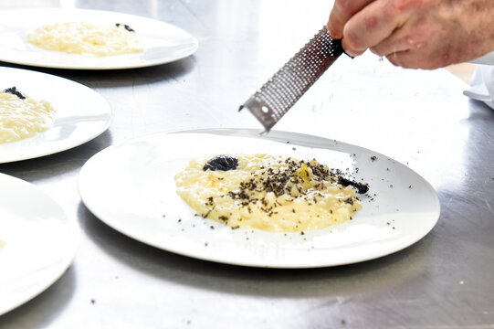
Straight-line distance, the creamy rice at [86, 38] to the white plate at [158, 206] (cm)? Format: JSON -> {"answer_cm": 45.3}
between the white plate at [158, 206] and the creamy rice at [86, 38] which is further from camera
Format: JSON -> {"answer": "creamy rice"}
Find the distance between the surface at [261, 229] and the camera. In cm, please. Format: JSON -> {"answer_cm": 76.8}
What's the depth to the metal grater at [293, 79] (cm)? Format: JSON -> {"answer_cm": 80.0}
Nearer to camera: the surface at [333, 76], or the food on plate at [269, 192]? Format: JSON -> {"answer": "food on plate at [269, 192]"}
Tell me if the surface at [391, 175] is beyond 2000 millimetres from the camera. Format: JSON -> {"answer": false}
